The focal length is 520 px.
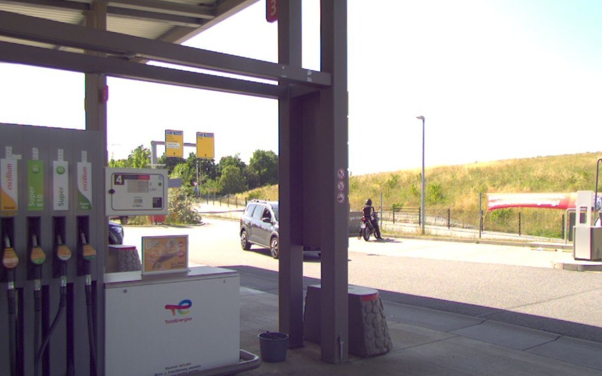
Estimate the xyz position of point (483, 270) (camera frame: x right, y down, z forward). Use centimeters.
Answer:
(416, 183, 1204)

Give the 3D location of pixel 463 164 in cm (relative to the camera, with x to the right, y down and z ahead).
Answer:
(1844, -250, 6039)

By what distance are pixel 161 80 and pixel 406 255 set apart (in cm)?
1234

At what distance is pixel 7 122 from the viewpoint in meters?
3.35

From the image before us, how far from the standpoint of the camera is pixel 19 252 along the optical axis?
3.33 metres

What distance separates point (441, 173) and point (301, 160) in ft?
182

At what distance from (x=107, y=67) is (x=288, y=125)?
6.51 ft

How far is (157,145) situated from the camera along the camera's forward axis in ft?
191

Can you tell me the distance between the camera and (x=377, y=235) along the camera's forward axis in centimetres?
2257

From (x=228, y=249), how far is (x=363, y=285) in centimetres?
863

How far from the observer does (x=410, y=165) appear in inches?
2569

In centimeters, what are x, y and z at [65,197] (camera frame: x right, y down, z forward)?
(-169, 6, 361)

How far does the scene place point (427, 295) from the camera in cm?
877

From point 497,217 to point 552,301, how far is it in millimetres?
33969

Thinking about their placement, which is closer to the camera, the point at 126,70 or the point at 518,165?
the point at 126,70

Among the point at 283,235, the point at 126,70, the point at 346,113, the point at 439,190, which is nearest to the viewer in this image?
the point at 126,70

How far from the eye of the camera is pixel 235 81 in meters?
5.13

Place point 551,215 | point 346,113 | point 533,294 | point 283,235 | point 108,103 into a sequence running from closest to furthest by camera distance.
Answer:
point 346,113 → point 283,235 → point 533,294 → point 108,103 → point 551,215

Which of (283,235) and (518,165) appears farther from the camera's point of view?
(518,165)

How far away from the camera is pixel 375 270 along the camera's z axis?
12.1m

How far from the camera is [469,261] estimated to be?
13.9 m

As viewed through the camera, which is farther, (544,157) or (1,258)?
(544,157)

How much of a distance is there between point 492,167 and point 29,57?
2121 inches
